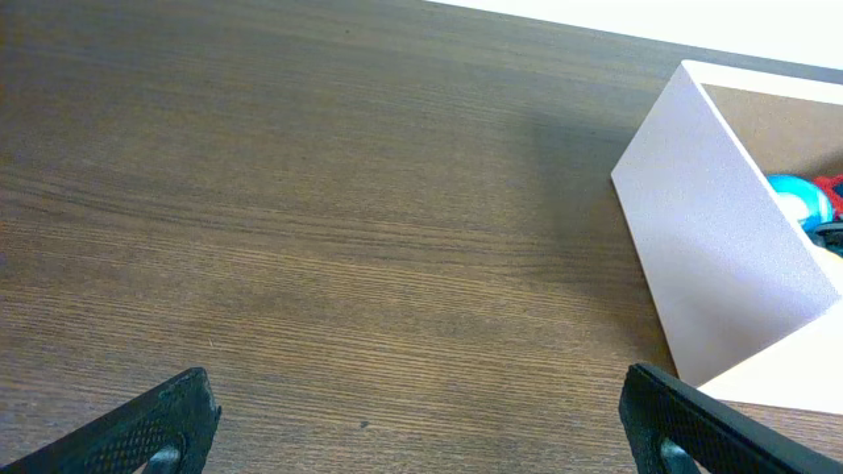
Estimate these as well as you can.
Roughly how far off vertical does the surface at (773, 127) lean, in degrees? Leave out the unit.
4
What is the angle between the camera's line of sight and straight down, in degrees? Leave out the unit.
41
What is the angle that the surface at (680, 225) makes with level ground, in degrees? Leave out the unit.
88
